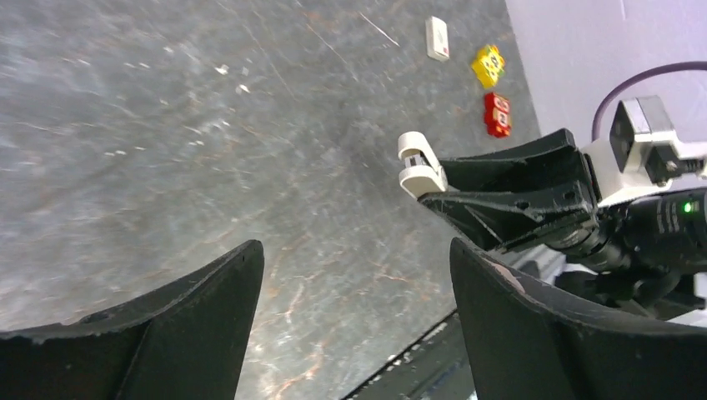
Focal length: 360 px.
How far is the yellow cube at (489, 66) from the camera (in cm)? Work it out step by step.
Actual span: about 5.5 cm
Endpoints: (480, 51), (497, 79)
Span in pixels = sqrt((497 - 480)^2 + (79 - 51)^2) = 33 px
Distance from the camera = focal length * actual span / span in pixels = 360 * 5.5 / 33 = 60.0 cm
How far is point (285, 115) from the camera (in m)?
0.37
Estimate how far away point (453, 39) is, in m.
0.57
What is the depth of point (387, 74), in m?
0.47
